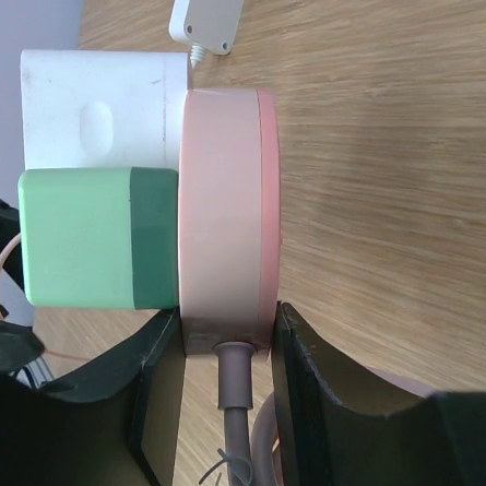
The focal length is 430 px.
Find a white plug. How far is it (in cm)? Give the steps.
Pixel: (203, 24)
Edge pixels: (169, 33), (235, 33)
Size in the image = 235 - 169 = 66 px
Actual size ≈ 5.7 cm
Distance from the camera = focal length · actual size / size in the image = 430 · 5.7 / 66 = 37.1 cm
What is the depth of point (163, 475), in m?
0.097
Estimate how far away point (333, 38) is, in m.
0.285
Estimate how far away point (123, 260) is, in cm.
11.9
